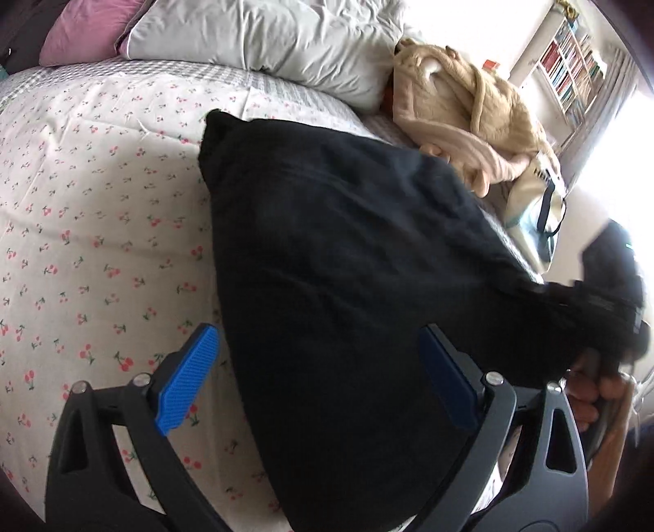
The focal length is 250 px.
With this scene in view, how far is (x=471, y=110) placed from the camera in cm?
59.4

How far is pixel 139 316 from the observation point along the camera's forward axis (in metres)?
0.157

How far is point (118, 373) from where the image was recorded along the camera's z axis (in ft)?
0.410

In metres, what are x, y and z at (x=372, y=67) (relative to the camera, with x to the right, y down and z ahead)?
(0.175, -0.623, 0.614)

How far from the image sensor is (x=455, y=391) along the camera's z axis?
0.229 ft

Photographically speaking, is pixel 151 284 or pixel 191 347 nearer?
pixel 191 347

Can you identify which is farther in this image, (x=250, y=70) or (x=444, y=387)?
(x=250, y=70)

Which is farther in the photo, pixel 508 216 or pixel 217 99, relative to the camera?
pixel 508 216

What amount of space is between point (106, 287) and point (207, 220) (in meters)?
0.122

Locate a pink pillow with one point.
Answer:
(82, 37)

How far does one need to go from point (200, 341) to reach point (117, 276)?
0.471 ft

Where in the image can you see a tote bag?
(535, 229)

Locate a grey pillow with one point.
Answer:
[262,37]

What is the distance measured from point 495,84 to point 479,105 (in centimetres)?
18.8

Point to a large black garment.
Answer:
(347, 262)

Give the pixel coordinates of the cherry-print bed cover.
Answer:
[93,212]

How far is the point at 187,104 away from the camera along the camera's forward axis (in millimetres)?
311

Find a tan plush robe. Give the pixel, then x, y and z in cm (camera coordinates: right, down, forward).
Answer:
(470, 106), at (49.2, -50.4, 58.7)

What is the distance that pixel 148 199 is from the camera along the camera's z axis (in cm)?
21.6

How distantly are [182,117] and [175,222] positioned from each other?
0.213 meters

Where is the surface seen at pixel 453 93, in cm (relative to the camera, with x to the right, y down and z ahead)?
(44.0, -54.8, 59.2)

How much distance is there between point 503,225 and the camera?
0.584 m

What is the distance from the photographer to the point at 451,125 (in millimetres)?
641
